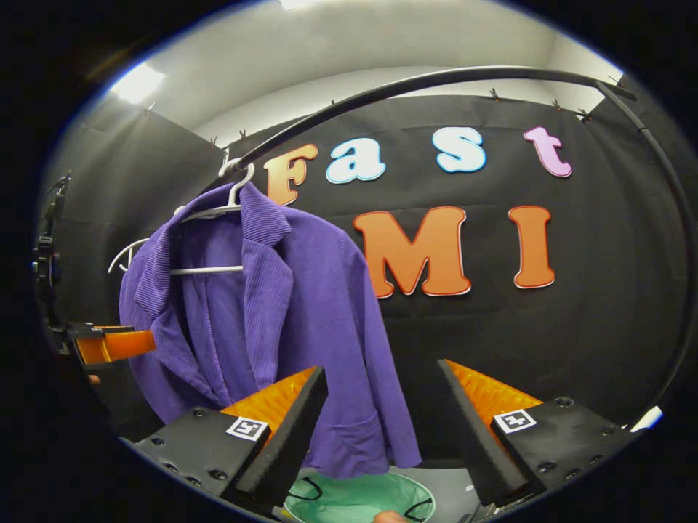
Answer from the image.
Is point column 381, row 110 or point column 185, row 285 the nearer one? point column 185, row 285
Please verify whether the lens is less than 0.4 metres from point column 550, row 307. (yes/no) no
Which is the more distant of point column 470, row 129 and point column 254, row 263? point column 470, row 129
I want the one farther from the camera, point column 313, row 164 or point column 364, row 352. point column 313, row 164
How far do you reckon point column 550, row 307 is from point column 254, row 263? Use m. 0.882
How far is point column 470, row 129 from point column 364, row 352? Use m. 1.031
